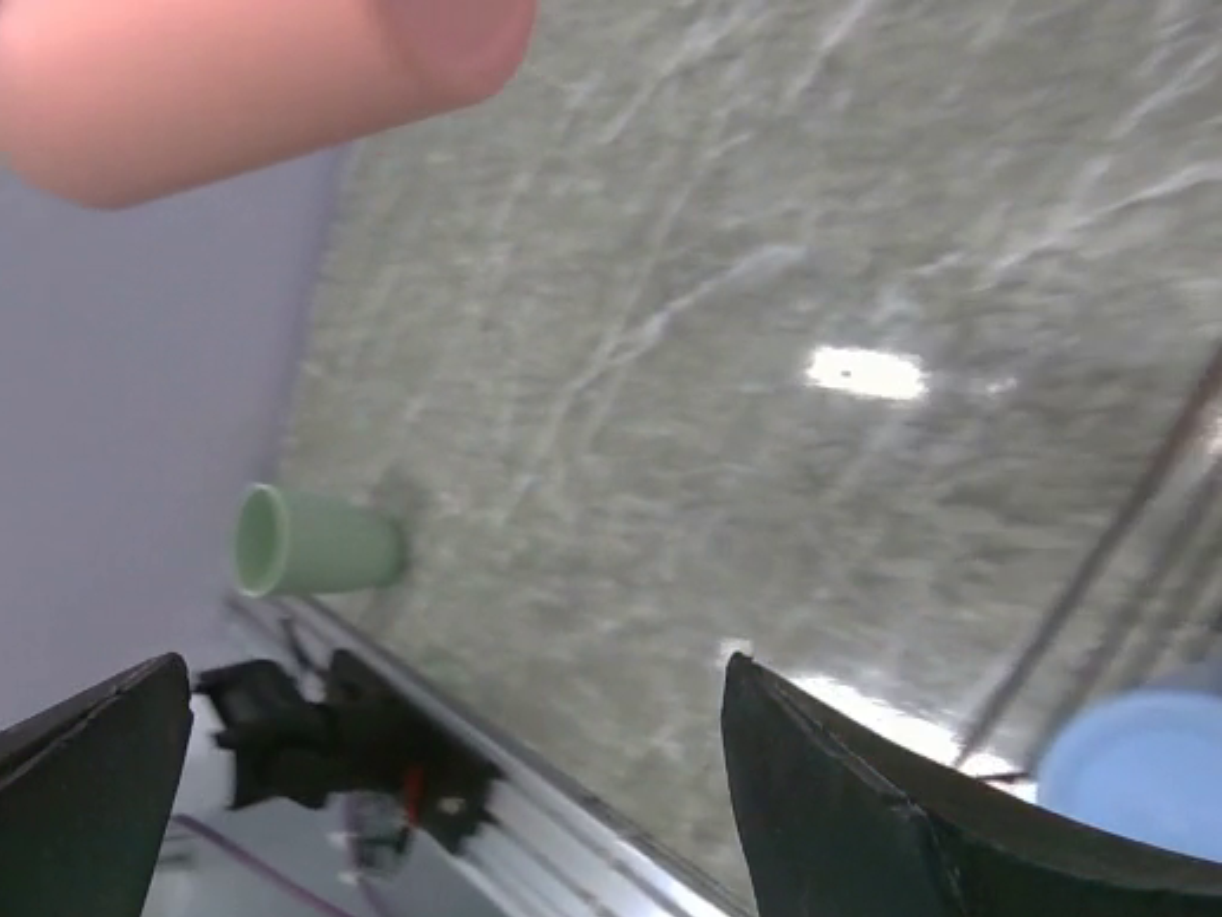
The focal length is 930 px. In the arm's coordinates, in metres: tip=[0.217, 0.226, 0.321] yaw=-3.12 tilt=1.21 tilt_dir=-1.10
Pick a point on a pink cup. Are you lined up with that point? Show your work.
Pink cup: pixel (230, 83)
Spot straight below the gripper: (1090, 679)
Gap right in the picture ≈ -0.053 m
Gap up in the picture ≈ 0.124 m
Picture right, in the arm's axes = (cos(yaw), sin(yaw)) = (cos(-3.12), sin(-3.12)) = (-1.000, -0.022)
Picture up, in the arm's axes = (-sin(yaw), cos(yaw)) = (0.022, -1.000)
Move = gap right × picture right + gap up × picture up = -0.053 × (-1.000, -0.022) + 0.124 × (0.022, -1.000) = (0.056, -0.123) m
Goal = tip + move = (0.217, 0.226) + (0.056, -0.123) = (0.273, 0.103) m
Distance to move = √(0.056² + (-0.123)²) = 0.135 m
Lined up (within 0.02 m)? 0.135 ≥ 0.02, so no
